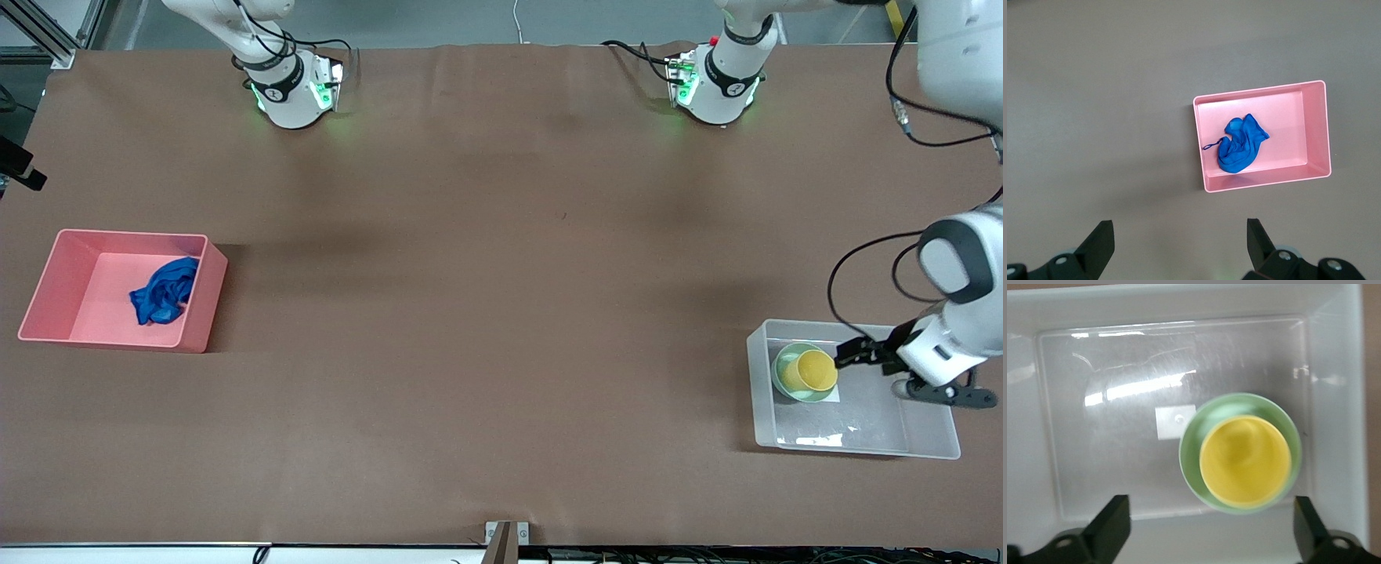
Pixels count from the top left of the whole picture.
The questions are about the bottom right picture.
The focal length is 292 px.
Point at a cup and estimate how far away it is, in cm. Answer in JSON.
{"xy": [1244, 460], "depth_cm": 31.2}
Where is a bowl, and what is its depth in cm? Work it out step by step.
Position in the image: (1189, 450)
Endpoints: (1212, 507), (1269, 400)
Size in the image = √((1269 - 1212)² + (507 - 400)²) = 121 px
Physical size ≈ 11.5 cm
Depth = focal length · physical size / size in the image = 292 · 11.5 / 121 = 27.8 cm
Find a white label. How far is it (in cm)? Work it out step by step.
Position in the image: (1174, 421)
Endpoints: (1175, 406), (1177, 438)
Size in the image = √((1177 - 1175)² + (438 - 406)²) = 32 px
Physical size ≈ 3.8 cm
Depth = focal length · physical size / size in the image = 292 · 3.8 / 32 = 34.7 cm
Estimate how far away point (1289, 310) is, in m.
0.309
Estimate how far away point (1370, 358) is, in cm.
33.4
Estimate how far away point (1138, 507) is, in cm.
33.6
